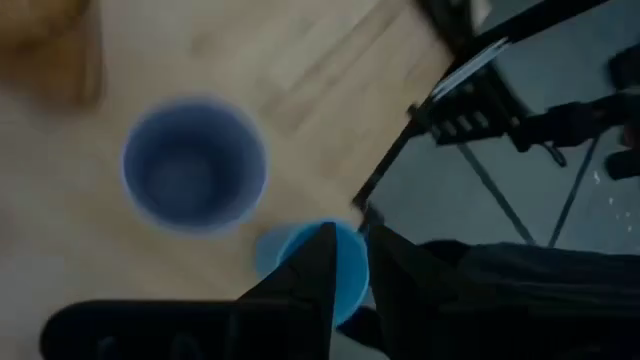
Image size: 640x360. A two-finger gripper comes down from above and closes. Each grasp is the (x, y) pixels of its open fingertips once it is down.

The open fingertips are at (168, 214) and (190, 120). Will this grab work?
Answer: No

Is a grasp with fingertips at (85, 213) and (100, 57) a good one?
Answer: No

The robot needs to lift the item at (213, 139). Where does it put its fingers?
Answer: [[168, 238], [190, 98]]

